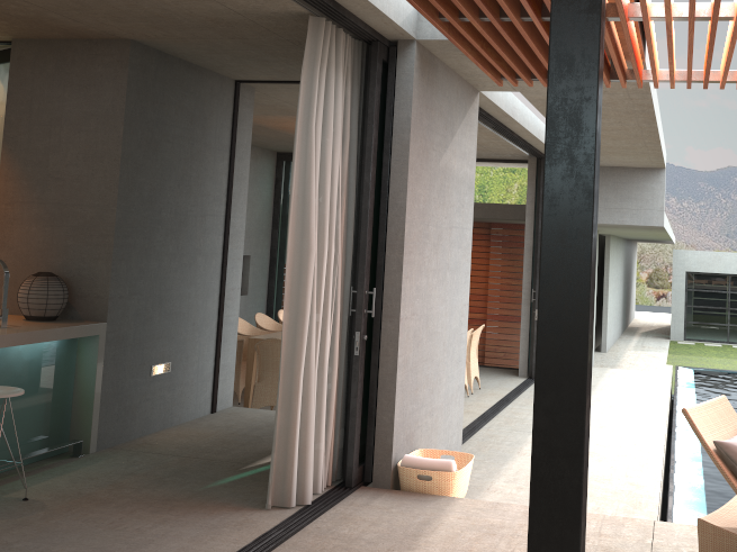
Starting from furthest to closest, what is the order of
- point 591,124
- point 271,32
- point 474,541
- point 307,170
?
point 271,32
point 307,170
point 474,541
point 591,124

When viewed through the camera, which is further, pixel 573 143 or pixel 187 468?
pixel 187 468

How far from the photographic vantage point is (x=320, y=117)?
610 cm

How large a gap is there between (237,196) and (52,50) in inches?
90.3

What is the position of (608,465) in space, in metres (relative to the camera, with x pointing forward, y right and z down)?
(9.08, 2.15, 1.69)

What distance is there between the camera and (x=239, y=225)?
924cm

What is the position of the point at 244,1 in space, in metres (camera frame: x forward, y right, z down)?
(5.79, -0.74, -1.62)

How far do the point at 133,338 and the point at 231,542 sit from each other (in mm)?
2665

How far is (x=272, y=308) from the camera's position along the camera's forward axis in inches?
657

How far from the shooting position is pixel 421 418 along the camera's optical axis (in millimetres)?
7360

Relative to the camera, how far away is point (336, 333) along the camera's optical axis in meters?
6.52

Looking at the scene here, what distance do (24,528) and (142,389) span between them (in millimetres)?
2412

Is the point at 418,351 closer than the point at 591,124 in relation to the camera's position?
No

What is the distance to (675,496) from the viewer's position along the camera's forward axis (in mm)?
8102

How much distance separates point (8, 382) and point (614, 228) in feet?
45.9

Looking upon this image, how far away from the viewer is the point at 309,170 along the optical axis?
6015mm

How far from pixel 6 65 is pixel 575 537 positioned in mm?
6930

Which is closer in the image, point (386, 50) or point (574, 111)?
point (574, 111)

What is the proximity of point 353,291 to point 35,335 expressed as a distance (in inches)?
79.6

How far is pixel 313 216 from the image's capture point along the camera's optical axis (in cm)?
604

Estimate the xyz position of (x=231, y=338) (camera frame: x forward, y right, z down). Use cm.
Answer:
(928, -124, 56)

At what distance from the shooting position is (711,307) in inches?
1189

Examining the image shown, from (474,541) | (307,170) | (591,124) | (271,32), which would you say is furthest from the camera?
(271,32)
